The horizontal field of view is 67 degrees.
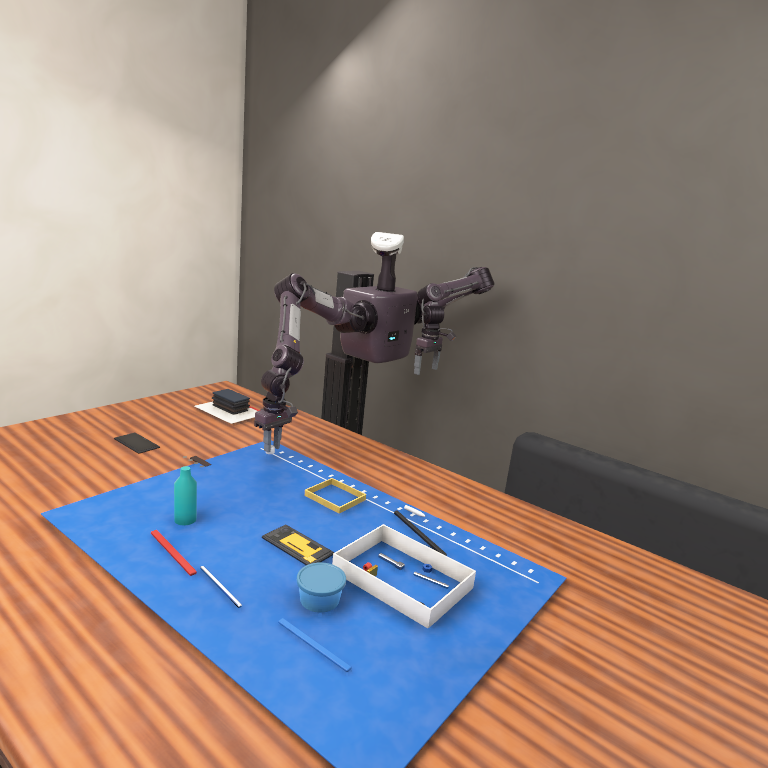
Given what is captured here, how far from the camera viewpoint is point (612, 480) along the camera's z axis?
2.097 meters

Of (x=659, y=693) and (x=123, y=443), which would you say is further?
(x=123, y=443)

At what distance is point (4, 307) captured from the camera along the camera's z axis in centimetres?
257.3

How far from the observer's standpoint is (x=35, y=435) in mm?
1819

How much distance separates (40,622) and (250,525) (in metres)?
0.482

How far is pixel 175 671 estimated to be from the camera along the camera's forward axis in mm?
997

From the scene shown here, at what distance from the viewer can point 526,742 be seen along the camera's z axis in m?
0.933

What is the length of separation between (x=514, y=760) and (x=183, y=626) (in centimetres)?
62.1

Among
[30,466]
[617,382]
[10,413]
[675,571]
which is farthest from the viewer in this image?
[10,413]

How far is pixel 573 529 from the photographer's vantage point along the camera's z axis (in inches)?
62.99

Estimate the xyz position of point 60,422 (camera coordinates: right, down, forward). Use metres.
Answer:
(-1.080, 0.128, 1.931)

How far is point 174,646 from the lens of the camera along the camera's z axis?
1.050 metres

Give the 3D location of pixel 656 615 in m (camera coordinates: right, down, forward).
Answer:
(0.601, 0.511, 1.277)

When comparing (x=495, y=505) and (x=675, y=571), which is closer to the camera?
(x=675, y=571)

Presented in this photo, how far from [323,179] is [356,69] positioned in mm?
533

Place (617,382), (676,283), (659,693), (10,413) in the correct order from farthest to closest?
(10,413), (617,382), (676,283), (659,693)

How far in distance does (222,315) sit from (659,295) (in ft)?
7.987

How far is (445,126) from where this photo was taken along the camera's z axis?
2521 millimetres

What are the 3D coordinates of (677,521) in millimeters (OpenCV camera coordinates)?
(1005, 471, 1982)

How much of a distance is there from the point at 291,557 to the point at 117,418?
1030 mm

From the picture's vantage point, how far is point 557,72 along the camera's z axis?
2.197 meters

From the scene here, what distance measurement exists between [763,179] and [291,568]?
1876mm

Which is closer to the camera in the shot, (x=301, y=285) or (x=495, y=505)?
(x=495, y=505)
